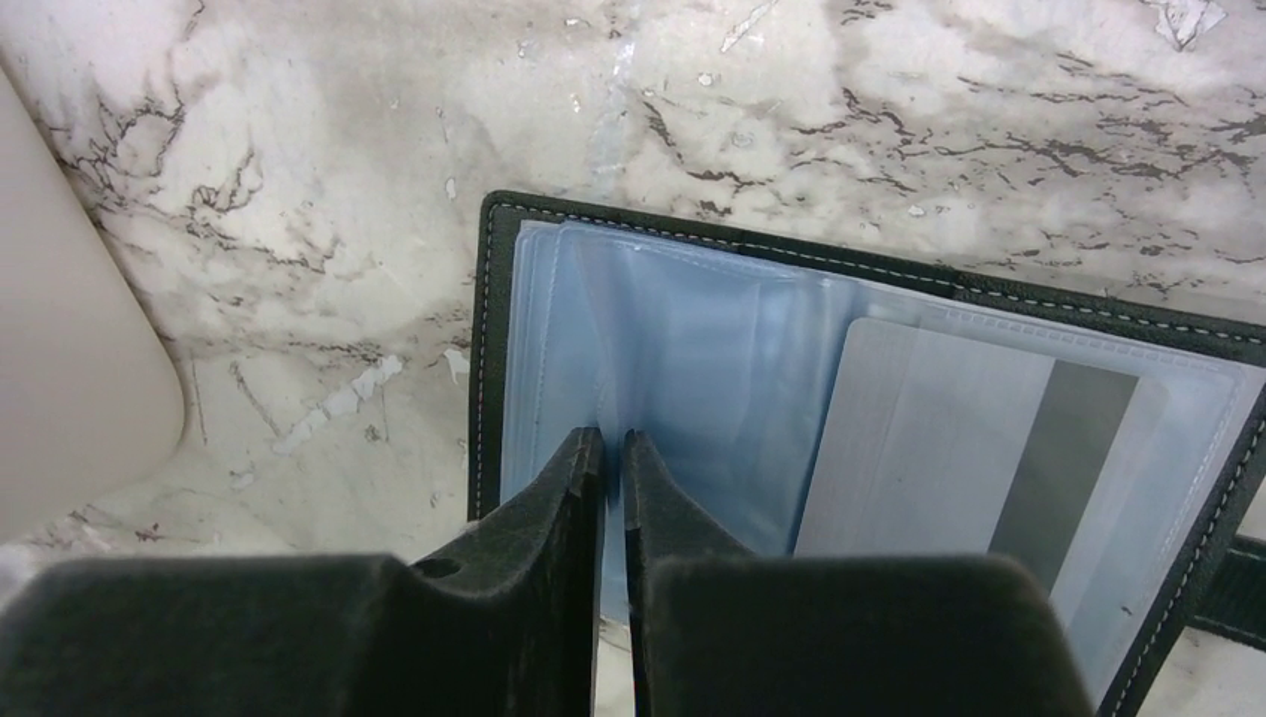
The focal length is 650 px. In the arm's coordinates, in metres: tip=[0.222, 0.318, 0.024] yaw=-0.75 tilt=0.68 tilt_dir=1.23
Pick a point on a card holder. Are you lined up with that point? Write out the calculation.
Card holder: at (678, 329)
Where the gripper would land if lowered straight down: (628, 429)
Offset right in the picture ≈ 0.014 m
Offset up in the picture ≈ 0.027 m
Picture right, in the arm's axes = (cos(yaw), sin(yaw)) = (cos(-0.75), sin(-0.75)) = (0.732, -0.682)
Picture up, in the arm's axes = (-sin(yaw), cos(yaw)) = (0.682, 0.732)
Move = offset right * picture right + offset up * picture up = 0.014 * (0.732, -0.682) + 0.027 * (0.682, 0.732) = (0.029, 0.010) m
Target = tip + move = (0.222, 0.318) + (0.029, 0.010) = (0.251, 0.328) m
Distance to move = sqrt(0.029^2 + 0.010^2) = 0.031 m
Lined up (within 0.02 m)? 0.031 >= 0.02, so no
